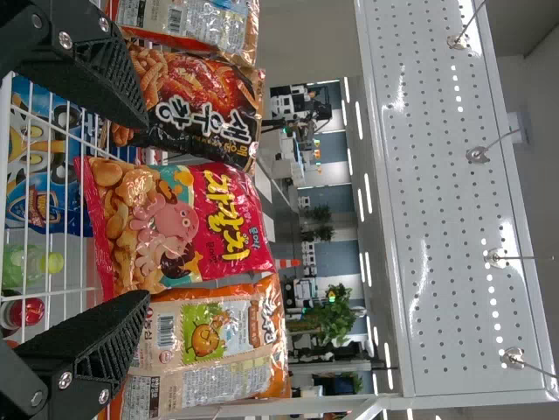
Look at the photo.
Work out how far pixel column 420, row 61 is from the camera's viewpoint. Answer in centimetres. 50.8 centimetres
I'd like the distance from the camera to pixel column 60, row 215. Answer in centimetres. 45.2 centimetres
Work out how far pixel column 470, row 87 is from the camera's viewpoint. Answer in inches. 19.5 inches
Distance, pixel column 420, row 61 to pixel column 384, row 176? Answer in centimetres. 18.4 centimetres
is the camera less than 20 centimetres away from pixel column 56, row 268 nope
